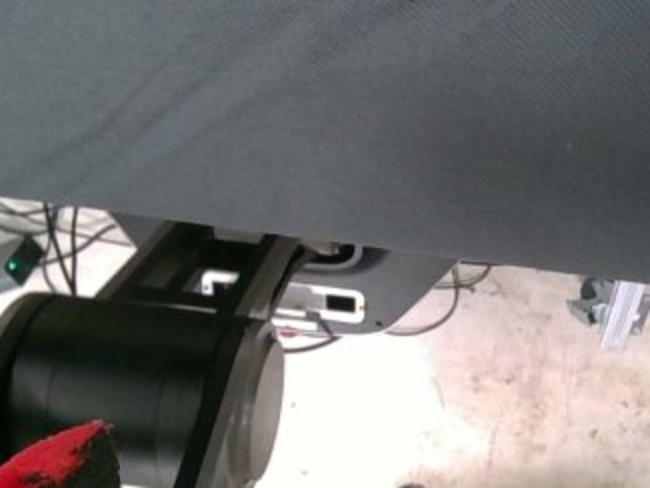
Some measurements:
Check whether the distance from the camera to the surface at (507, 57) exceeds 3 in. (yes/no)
Yes.
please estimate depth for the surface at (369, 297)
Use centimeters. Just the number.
100.1
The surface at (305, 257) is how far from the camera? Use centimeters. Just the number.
81.1
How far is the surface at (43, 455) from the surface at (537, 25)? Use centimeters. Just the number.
12.3
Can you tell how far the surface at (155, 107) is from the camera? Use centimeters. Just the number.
19.0
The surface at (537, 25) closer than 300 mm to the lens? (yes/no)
Yes.
